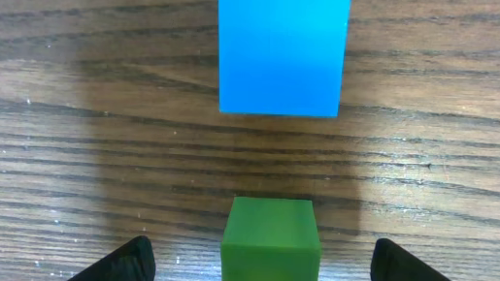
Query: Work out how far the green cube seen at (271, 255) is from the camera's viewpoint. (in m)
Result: Roughly 0.079 m.
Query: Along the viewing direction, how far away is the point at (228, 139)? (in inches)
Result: The depth is 3.9 in.
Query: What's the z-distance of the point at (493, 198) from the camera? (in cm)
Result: Somewhere near 9.8 cm.
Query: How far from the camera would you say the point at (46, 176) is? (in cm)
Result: Close to 10.8 cm.
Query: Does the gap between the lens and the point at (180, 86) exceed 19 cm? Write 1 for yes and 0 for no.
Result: 0
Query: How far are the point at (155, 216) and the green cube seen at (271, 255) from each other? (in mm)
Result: Just about 48 mm.
